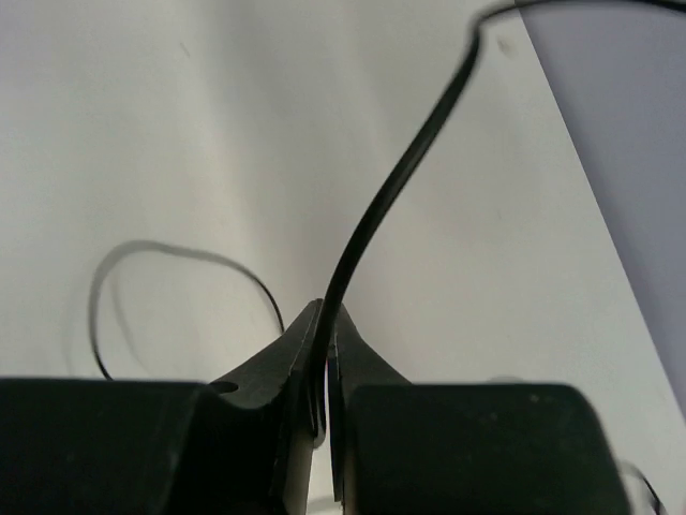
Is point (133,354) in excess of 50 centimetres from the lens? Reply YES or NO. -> NO.
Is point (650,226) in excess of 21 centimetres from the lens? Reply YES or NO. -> YES.
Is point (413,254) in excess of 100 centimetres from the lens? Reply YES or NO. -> NO.
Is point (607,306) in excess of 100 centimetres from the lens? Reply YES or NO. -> NO.
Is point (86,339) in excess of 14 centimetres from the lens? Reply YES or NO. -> YES.
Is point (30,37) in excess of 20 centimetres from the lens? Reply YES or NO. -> YES.
